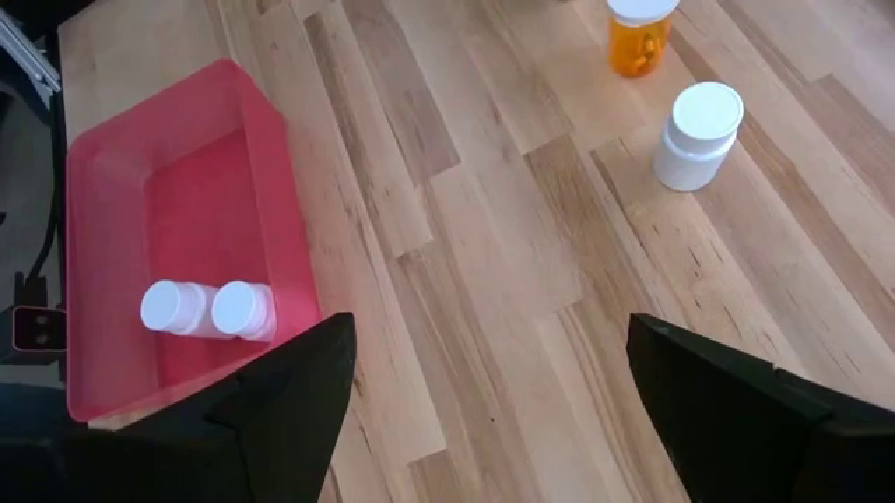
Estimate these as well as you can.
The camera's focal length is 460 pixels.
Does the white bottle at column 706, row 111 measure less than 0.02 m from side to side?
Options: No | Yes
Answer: No
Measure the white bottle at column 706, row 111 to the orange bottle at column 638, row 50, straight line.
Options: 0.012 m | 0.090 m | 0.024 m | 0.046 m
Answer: 0.090 m
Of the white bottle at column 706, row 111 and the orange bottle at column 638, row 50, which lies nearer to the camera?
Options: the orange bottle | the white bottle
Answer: the white bottle
